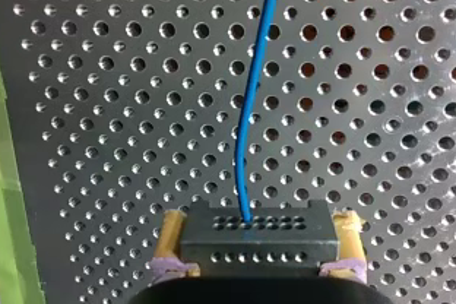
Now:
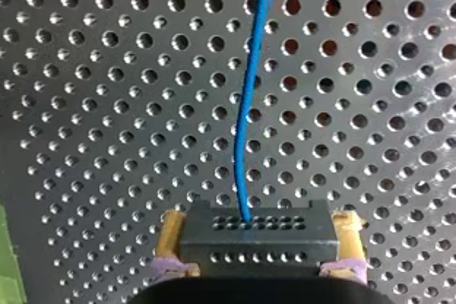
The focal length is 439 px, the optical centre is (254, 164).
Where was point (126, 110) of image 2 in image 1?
[151, 130]
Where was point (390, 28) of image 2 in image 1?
[402, 52]
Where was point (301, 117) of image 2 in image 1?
[318, 136]
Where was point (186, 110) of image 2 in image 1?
[207, 129]
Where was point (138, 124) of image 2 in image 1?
[162, 143]
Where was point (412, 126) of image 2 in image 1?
[424, 144]
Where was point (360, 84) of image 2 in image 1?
[373, 102]
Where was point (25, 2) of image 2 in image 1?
[60, 30]
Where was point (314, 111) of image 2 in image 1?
[330, 130]
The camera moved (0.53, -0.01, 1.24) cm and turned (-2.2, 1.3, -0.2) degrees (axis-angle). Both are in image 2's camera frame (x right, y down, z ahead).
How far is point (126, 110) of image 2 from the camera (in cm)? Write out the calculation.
In image 1: (151, 130)
Lens distortion: small
Corrected for the turn = (151, 130) rotated by (2.2, -1.3, 0.2) degrees = (140, 112)
Parallax in x = 140 − 126 = 14 px
Pixels from centre = 140 − 254 = -114 px
Depth = (focal length × move right − pixels from centre × move ahead) / parallax = (439 × 0.53 − (-114) × 1.24) / 14 = (232.67 − (-141.36)) / 14 = 374.03 / 14 = 26.7 cm
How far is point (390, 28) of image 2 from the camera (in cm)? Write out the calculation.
In image 1: (402, 52)
Lens distortion: small
Corrected for the turn = (402, 52) rotated by (2.2, -1.3, 0.2) degrees = (393, 35)
Parallax in y = 35 − 28 = 7 px, too small to triangulate
Estimated depth ≈ 22.2 cm
